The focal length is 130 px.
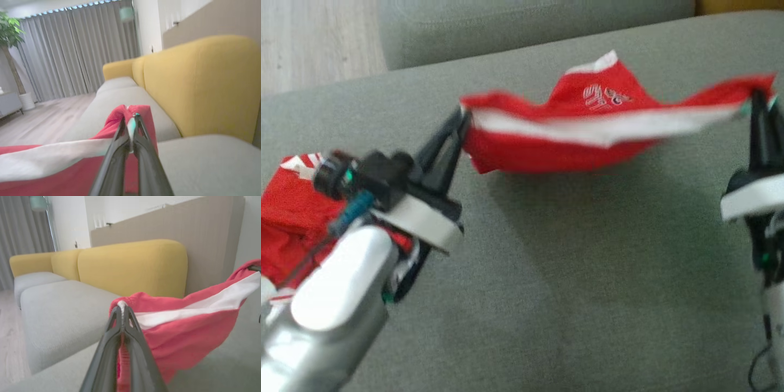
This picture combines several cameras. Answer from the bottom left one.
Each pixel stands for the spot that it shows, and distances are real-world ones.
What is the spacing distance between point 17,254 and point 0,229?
510 millimetres

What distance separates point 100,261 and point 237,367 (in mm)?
1025

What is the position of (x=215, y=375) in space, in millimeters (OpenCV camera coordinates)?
(175, 170, 272)

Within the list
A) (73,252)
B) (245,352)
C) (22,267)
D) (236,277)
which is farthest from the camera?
(22,267)

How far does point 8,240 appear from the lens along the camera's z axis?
8.050 feet

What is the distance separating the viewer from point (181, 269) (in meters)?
0.806

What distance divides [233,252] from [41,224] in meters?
3.466

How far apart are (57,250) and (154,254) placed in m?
2.881

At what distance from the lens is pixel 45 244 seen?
9.580ft

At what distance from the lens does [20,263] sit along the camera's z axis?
2061mm

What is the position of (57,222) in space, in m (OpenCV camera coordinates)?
(-1.380, -1.361, 2.457)

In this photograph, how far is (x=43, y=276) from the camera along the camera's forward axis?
5.753 ft

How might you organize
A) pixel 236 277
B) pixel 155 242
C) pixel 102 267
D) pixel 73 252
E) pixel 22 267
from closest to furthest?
pixel 236 277, pixel 155 242, pixel 102 267, pixel 73 252, pixel 22 267

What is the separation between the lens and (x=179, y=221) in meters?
0.869

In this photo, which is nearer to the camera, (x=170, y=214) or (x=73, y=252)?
(x=170, y=214)

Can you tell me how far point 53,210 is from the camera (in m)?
2.468

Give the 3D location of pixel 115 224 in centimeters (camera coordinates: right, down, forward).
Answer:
(-14.8, -67.7, 131.9)

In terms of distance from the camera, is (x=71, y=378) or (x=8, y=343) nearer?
(x=71, y=378)

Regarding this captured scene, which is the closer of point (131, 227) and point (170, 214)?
point (170, 214)

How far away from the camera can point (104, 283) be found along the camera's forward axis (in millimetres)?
1111

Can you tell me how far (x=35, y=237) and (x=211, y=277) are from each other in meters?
3.393

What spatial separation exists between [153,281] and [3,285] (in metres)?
3.261

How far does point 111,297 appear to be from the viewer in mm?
825
